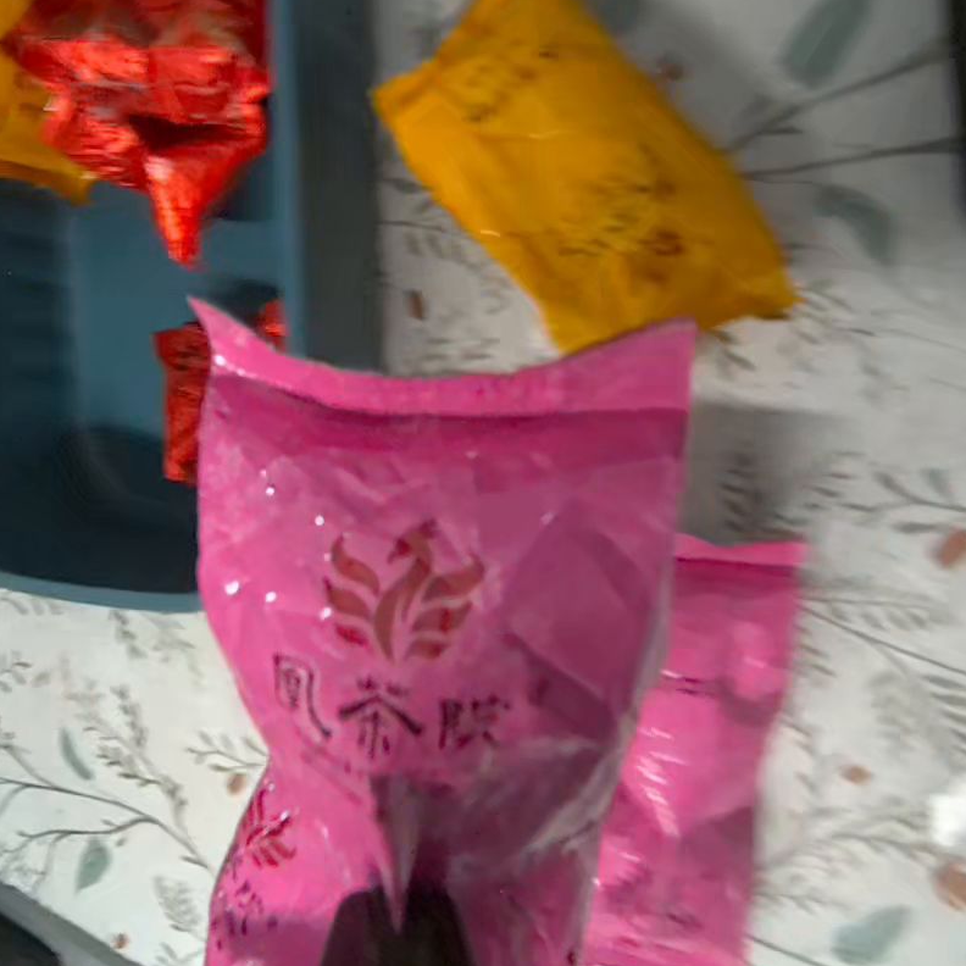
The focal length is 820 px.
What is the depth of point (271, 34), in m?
0.229
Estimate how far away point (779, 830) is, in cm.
22.9
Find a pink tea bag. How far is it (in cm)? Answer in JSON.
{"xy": [673, 866], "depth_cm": 20.2}
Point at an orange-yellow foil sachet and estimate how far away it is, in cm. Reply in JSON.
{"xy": [543, 134], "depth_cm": 20.3}
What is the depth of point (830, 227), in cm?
21.1
